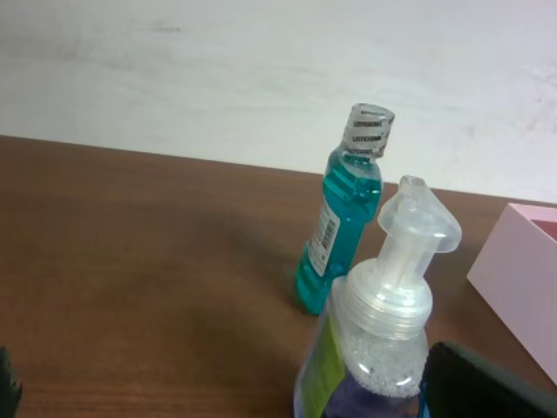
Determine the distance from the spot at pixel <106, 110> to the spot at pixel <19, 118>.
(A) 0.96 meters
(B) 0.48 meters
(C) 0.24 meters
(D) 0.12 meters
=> D
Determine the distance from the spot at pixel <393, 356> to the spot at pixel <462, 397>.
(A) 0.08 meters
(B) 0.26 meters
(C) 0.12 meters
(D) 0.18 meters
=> C
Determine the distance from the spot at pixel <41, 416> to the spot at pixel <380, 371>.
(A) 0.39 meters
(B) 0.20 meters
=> B
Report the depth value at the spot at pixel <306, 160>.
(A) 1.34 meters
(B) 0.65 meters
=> B
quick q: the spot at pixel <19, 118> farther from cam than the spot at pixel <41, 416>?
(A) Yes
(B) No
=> A
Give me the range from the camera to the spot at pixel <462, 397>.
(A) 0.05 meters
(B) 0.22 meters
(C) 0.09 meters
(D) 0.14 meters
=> C
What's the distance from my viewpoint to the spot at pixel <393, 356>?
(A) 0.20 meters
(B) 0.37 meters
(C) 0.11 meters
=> A
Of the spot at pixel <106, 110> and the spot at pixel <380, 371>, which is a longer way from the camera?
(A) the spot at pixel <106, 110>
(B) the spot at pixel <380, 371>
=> A
